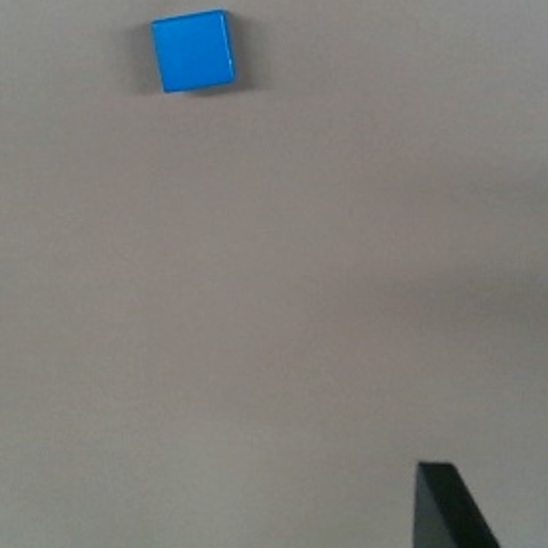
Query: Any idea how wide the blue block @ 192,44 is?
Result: ~1.9 inches
